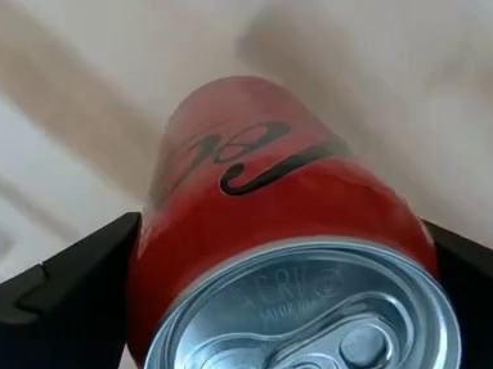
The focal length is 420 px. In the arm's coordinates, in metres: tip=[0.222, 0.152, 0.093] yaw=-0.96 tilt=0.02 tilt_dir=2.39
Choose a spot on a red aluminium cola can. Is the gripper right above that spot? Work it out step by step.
Red aluminium cola can: pixel (290, 275)
Going straight down, the gripper lands at: (276, 232)
Error right in the image ≈ -0.002 m
Error up in the image ≈ 0.015 m (measured in the arm's xy plane; from this camera angle, the point appears below the landing spot)
Image right, in the arm's axes = (cos(yaw), sin(yaw)) = (cos(-0.96), sin(-0.96)) = (0.574, -0.819)
Image up, in the arm's axes = (-sin(yaw), cos(yaw)) = (0.819, 0.574)
Move = error right × image right + error up × image up = -0.002 × (0.574, -0.819) + 0.015 × (0.819, 0.574) = (0.011, 0.010) m
Goal = tip + move = (0.222, 0.152) + (0.011, 0.010) = (0.233, 0.162) m
Length of the move = √(0.011² + 0.010²) = 0.015 m
Lined up (within 0.02 m)? 0.015 < 0.02, so yes
